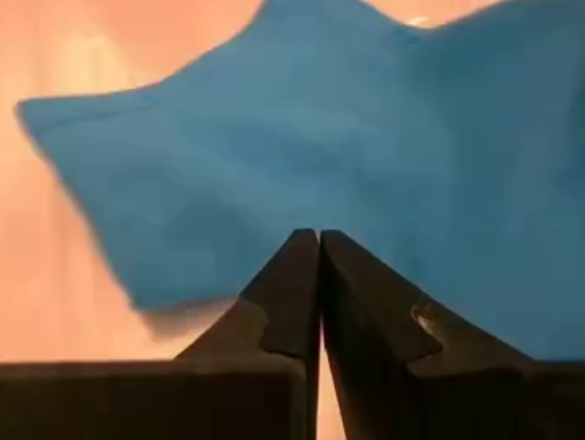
1. From where this photo was taken, how far away is the blue cloth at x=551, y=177 (inches)? Answer in JSON.
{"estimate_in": 8.2}
2. Relative to my gripper, is the blue cloth on the left or the right? Answer in JSON.
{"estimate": "right"}
